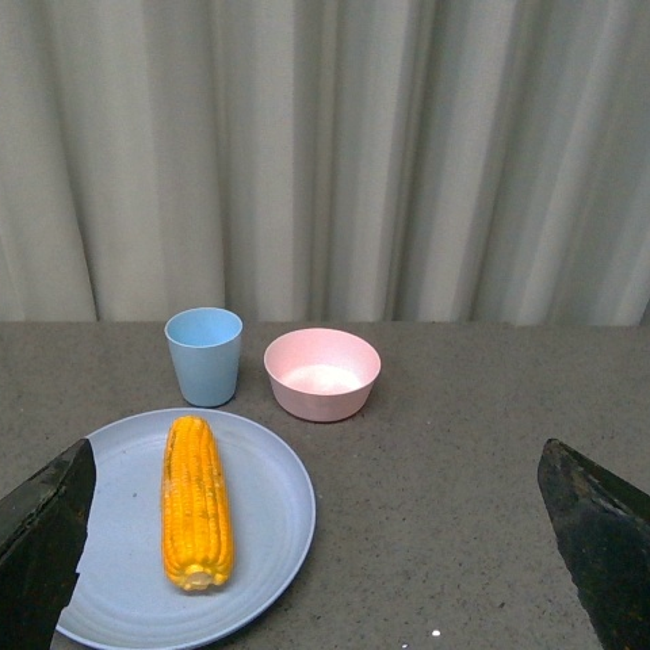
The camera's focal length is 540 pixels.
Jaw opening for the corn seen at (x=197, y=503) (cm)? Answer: Approx. 4.9 cm.
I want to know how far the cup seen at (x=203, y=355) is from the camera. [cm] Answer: Approx. 51.8 cm.
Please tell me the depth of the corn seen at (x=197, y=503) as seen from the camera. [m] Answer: Approx. 0.386 m.
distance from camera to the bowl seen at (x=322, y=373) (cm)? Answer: Approx. 60.3 cm.
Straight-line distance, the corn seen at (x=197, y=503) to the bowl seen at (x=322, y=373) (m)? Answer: Approx. 0.257 m.
